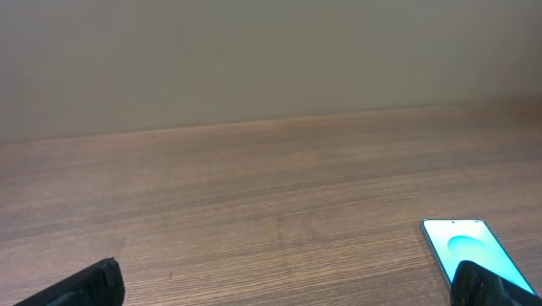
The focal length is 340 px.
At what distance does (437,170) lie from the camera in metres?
0.462

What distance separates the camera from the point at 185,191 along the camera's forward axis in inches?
17.33

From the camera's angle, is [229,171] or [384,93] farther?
[384,93]

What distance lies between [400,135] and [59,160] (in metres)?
0.534

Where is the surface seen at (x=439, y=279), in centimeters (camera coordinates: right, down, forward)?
(15.6, 11.6, 30.0)

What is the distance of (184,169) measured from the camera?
49.0 centimetres

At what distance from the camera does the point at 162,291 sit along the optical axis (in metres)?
0.306

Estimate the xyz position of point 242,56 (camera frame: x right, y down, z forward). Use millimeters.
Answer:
(-47, -161, 572)

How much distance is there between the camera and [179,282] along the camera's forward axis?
31.4 centimetres

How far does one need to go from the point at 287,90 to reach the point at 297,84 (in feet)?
0.072

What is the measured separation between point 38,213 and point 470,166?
56.5cm

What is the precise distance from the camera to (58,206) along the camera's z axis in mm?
422

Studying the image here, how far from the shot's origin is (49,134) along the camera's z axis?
1.914 ft

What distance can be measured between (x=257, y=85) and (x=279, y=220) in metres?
0.294

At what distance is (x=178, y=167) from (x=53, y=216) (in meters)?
0.158

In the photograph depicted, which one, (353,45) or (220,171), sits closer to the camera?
(220,171)

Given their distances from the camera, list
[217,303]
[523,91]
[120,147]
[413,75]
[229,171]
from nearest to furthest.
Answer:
[217,303]
[229,171]
[120,147]
[413,75]
[523,91]

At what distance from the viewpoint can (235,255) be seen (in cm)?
34.1

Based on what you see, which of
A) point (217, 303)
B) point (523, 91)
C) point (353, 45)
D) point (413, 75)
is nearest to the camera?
point (217, 303)

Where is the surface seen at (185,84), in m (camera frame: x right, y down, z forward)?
(-0.142, -0.115, 0.579)

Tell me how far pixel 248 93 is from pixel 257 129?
6.7cm

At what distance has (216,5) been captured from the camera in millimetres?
529

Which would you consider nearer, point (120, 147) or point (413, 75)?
point (120, 147)
